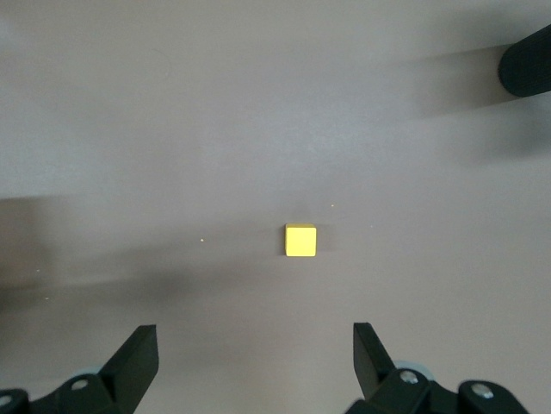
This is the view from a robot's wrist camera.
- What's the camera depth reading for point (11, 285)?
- about 61.6 centimeters
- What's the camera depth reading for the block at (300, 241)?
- about 57.2 centimeters
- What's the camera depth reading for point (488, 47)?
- about 57.4 centimeters
